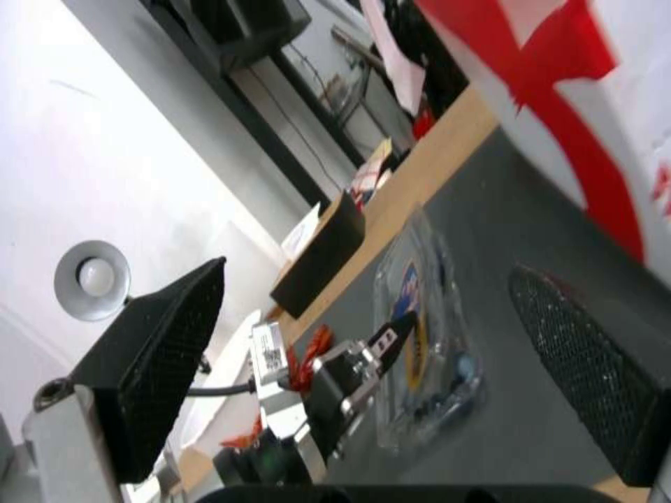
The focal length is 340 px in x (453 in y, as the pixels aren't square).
<question>How far does the spot at pixel (366, 321) lie from the point of view of this shot, in m?</question>
<answer>0.502 m</answer>
<question>Say whether the spot at pixel (186, 190) is located less than 0.4 m from the camera that shot this.</question>
<answer>nope</answer>
<question>The spot at pixel (308, 266) vs the spot at pixel (56, 189): is the first one nearer the camera?</question>
<answer>yep</answer>
<question>From where this photo was taken, how far away is the spot at pixel (331, 300), in m?</question>
<answer>0.667 m</answer>
